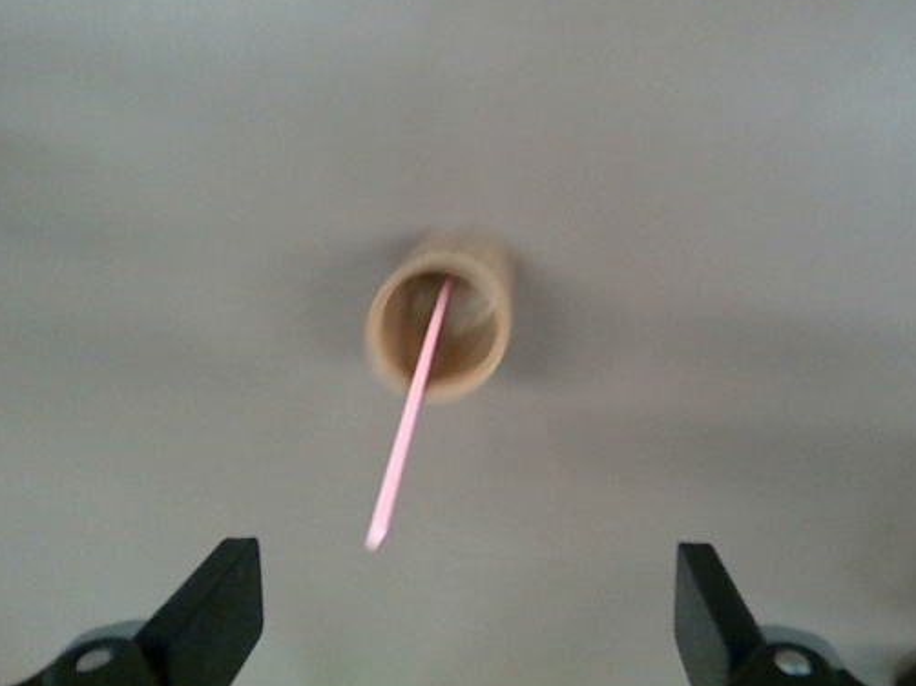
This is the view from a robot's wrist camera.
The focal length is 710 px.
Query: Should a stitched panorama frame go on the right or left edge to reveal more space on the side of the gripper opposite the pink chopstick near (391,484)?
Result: right
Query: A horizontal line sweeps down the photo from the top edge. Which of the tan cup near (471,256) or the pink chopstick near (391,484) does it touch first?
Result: the tan cup
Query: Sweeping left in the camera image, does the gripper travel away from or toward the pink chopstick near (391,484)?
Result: toward
